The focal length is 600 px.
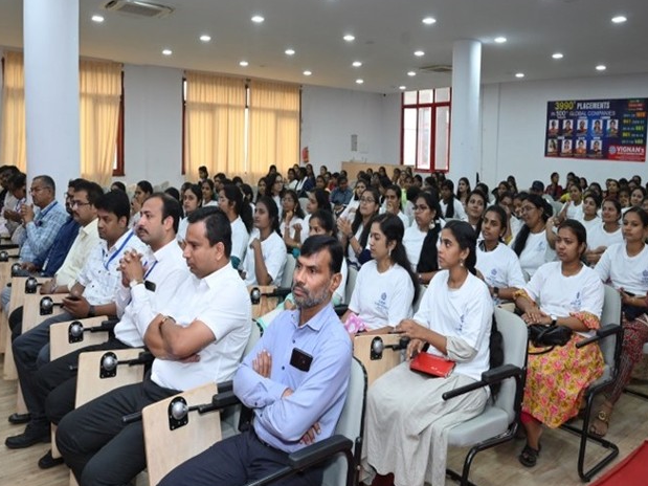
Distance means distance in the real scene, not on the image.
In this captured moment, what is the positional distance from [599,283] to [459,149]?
22.1 feet

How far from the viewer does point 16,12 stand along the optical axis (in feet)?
26.6

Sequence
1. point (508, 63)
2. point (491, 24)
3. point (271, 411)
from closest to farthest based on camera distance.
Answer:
point (271, 411), point (491, 24), point (508, 63)

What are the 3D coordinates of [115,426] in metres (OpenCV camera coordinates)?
(-0.80, 0.70, 2.29)

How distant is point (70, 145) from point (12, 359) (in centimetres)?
232

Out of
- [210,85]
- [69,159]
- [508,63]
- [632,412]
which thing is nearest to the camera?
[632,412]

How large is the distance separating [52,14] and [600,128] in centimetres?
1199

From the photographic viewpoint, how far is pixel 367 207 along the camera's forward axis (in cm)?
488

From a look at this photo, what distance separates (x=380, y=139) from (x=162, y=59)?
309 inches

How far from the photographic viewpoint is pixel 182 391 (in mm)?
2322

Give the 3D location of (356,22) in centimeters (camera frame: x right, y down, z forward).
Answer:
(45, -307, 834)

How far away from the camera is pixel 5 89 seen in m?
11.2

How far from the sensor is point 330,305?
2127 mm

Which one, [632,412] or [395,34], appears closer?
[632,412]

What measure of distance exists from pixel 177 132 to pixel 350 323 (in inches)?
451

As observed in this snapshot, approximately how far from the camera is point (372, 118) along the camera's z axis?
58.3 feet

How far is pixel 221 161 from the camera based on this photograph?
1440 centimetres

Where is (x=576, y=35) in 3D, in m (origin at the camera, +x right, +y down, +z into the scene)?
(3.77, -3.10, 8.98)

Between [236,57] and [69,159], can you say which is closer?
[69,159]

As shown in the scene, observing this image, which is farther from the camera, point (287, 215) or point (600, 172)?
point (600, 172)

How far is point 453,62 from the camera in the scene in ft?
31.7

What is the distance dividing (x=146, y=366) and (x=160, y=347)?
0.39 m

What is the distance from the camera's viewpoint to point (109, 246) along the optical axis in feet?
11.0
